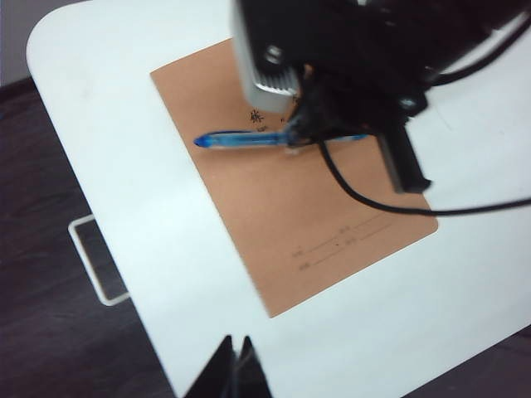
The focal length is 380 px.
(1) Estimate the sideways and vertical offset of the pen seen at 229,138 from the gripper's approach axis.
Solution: Left by 27 millimetres, then down by 23 millimetres.
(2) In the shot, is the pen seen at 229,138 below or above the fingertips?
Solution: Above.
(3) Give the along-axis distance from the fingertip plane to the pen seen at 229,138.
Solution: About 221 millimetres.
